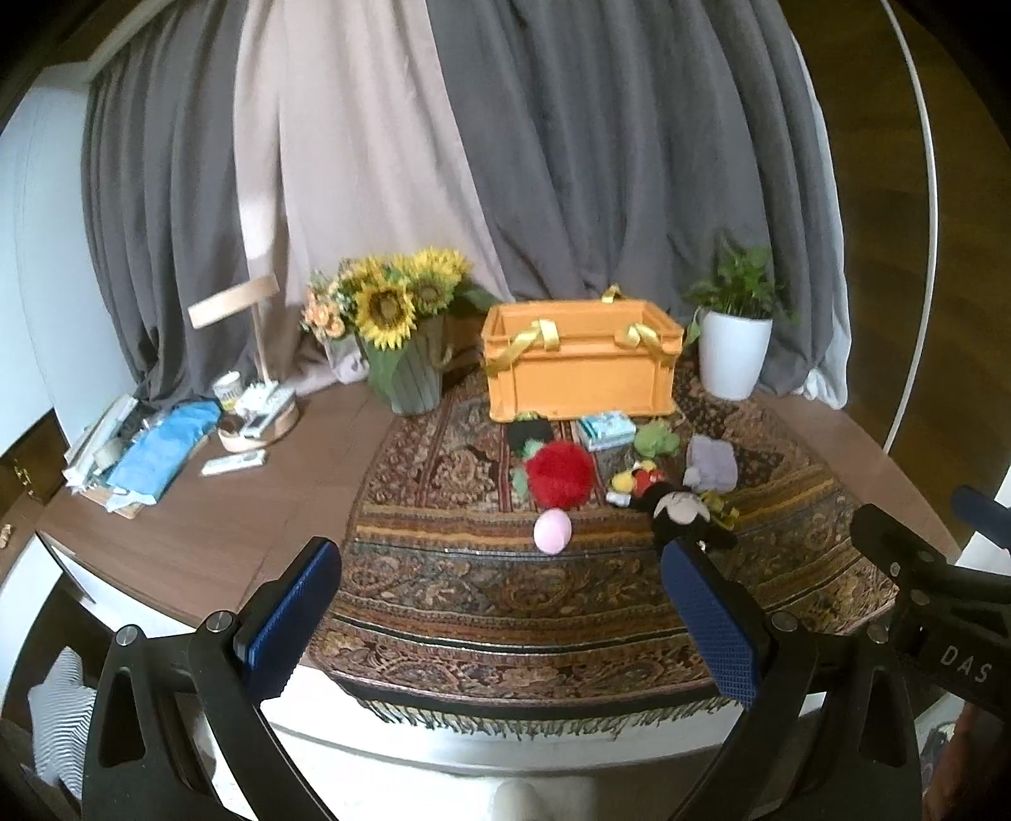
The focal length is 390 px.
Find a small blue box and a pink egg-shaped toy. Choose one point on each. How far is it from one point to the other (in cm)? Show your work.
Small blue box: pixel (604, 430), depth ≈ 51.3 cm
Pink egg-shaped toy: pixel (553, 532), depth ≈ 36.8 cm
Gap across the image ≈ 13.3 cm
Depth gap = 51.3 − 36.8 = 14.5 cm
Distance = √(gap across the image² + depth gap²) = √(13.3² + 14.5²) = 19.7 cm
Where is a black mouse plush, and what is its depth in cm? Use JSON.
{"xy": [686, 513], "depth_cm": 33.3}
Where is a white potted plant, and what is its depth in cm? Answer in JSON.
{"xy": [733, 345], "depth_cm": 54.7}
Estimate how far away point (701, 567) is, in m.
0.09
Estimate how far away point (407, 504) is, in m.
0.46
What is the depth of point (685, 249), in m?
0.65
